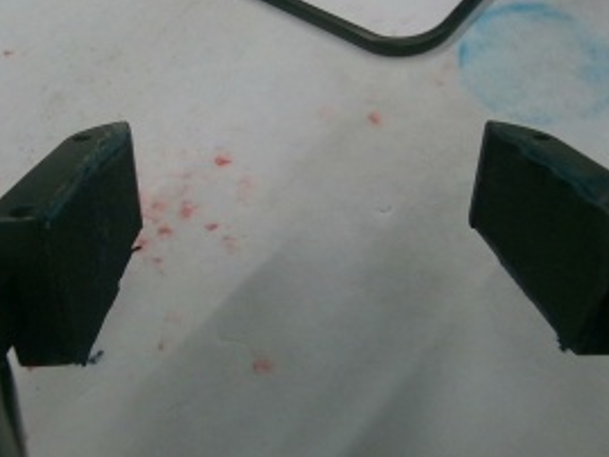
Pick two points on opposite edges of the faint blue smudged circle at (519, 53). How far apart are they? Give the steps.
Physical span: about 4.5 cm
Opposite edges: (479, 20), (592, 114)
Span in pixels = sqrt((592 - 479)^2 + (114 - 20)^2) = 147 px
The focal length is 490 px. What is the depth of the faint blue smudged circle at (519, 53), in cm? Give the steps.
Depth = focal length * physical span / span in pixels = 490 * 4.5 / 147 = 15.0 cm
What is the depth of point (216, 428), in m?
0.106
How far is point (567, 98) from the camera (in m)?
0.138
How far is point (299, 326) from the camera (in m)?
0.115
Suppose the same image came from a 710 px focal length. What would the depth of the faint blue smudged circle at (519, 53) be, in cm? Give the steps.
Depth = focal length * physical span / span in pixels = 710 * 4.5 / 147 = 21.7 cm
